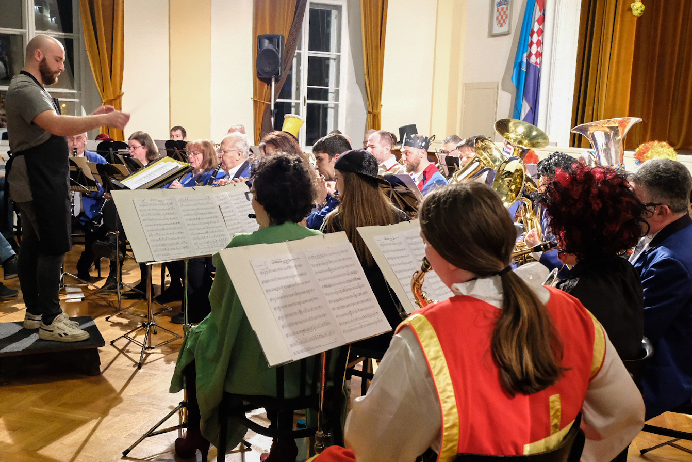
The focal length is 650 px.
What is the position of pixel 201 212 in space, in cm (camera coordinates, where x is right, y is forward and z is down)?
(-66, 295, -8)

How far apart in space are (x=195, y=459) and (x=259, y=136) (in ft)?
20.8

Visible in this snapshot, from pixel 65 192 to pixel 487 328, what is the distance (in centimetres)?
268

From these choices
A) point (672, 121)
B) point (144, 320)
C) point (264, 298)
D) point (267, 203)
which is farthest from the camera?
point (672, 121)

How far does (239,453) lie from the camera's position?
266 centimetres

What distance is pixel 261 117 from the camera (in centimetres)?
851

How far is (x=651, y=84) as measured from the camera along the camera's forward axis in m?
7.77

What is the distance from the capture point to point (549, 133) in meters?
7.78

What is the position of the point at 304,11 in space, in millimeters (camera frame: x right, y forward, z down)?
(-549, 8621, -2873)

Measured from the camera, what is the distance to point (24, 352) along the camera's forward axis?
3209mm

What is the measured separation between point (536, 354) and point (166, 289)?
163 inches

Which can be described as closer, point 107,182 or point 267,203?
point 267,203

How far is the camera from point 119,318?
4.42m

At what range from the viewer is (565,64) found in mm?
7571

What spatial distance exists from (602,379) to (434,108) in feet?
27.2

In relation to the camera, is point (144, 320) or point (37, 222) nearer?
point (37, 222)

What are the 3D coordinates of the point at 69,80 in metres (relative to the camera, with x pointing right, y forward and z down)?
(-3.41, 7.97, -1.86)

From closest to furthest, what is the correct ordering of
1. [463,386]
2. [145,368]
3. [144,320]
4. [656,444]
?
[463,386], [656,444], [145,368], [144,320]

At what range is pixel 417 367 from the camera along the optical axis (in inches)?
46.7

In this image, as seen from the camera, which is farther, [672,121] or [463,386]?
[672,121]

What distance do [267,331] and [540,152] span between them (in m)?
6.68

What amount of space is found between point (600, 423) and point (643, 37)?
7.41m

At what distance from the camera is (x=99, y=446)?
2650mm
